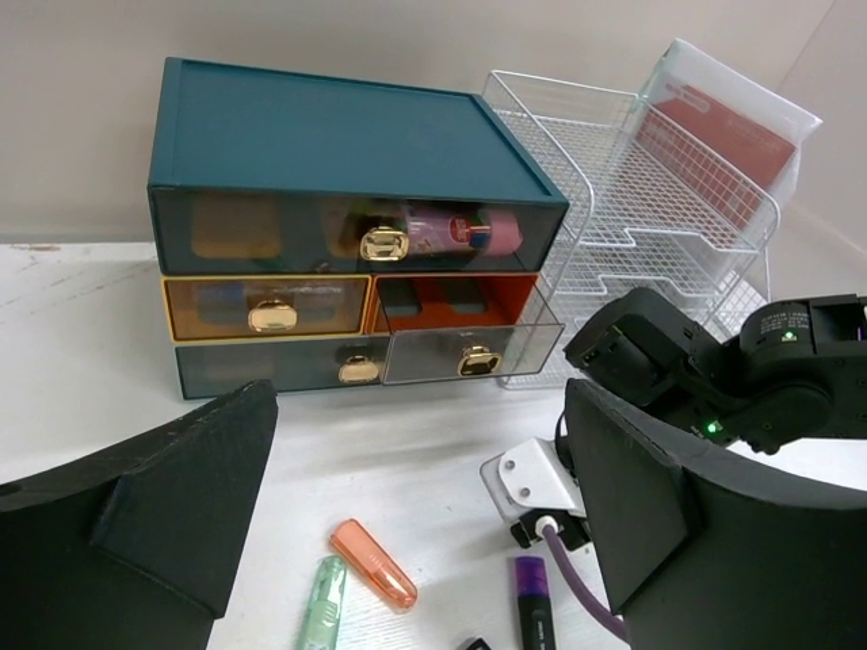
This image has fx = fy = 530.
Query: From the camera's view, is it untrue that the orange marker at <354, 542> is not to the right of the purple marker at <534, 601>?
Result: No
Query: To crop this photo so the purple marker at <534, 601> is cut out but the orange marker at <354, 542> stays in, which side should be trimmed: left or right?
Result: Right
